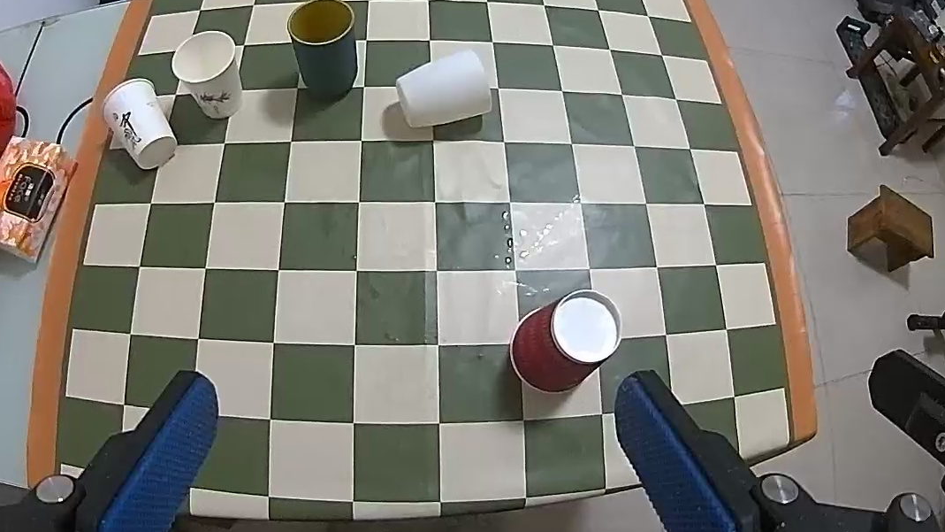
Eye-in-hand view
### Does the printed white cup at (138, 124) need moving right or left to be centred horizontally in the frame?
Right

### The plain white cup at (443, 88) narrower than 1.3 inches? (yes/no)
No

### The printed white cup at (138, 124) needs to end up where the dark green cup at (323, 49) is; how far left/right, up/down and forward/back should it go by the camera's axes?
Right 8.4 inches, up 2.8 inches, back 0.2 inches

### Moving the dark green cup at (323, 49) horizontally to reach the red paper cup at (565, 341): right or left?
Right

